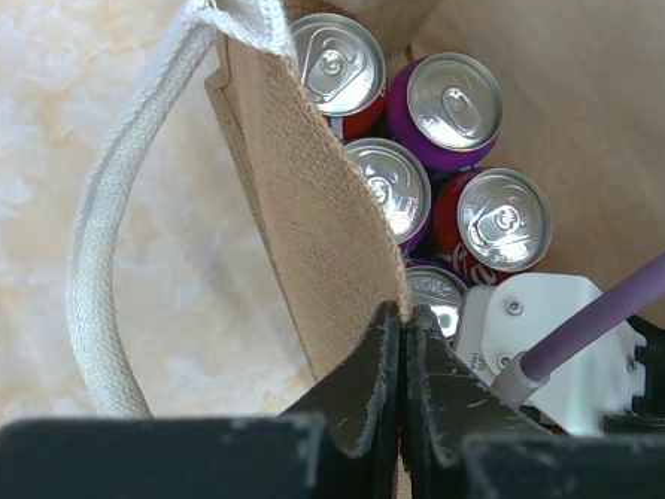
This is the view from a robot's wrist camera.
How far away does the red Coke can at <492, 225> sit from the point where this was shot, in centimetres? 28.9cm
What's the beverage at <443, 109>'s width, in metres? 0.059m
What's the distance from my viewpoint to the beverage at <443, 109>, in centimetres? 29.5cm
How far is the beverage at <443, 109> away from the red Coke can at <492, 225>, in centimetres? 6.4cm
